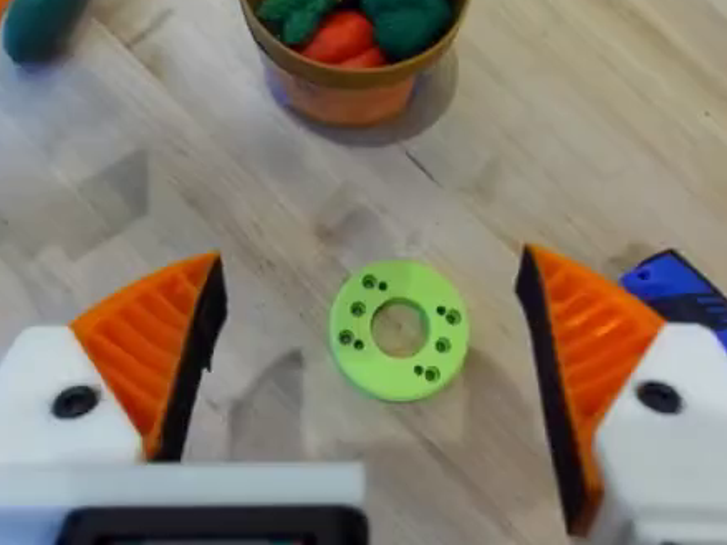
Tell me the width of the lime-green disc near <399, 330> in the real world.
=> 8.6 centimetres
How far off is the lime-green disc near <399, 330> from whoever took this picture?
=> 39.0 centimetres
